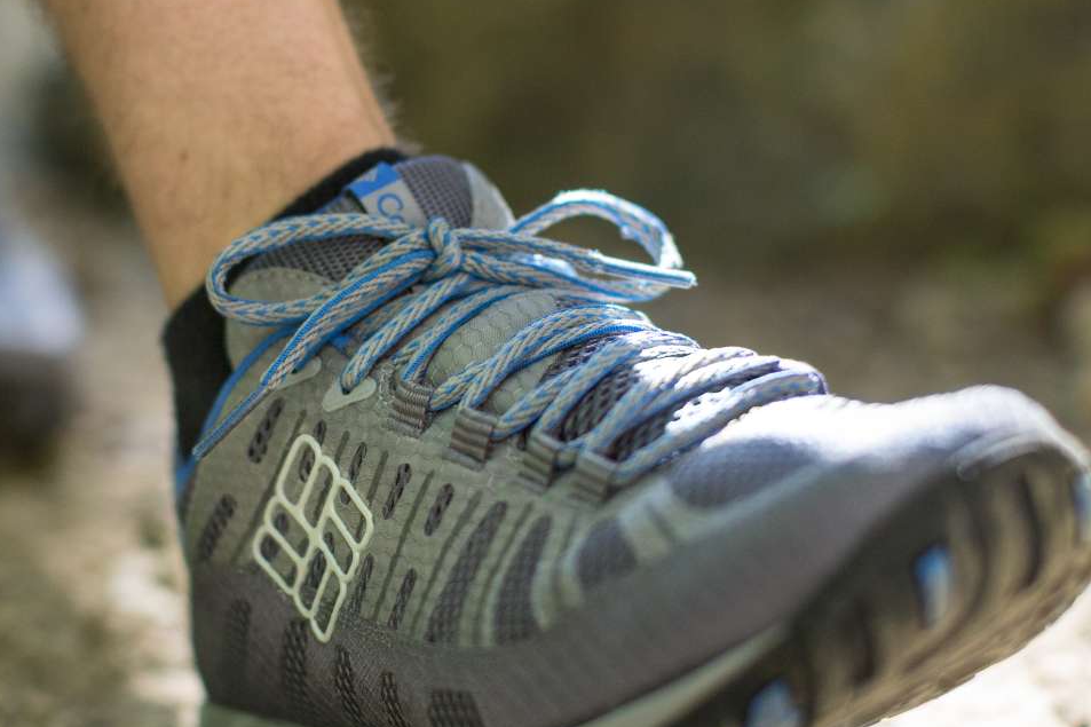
Guess how far the shoe outsole located at x=788, y=690 is from the lens. I need it in inches. Answer in a sentence.
=> I'd say 19.1 inches.
How much distance lies between the gray hiking shoe located at x=568, y=528 and the shoe outsole located at x=788, y=690, point to point? I need it in inches. Answer in a sentence.
=> I get 2.9 inches.
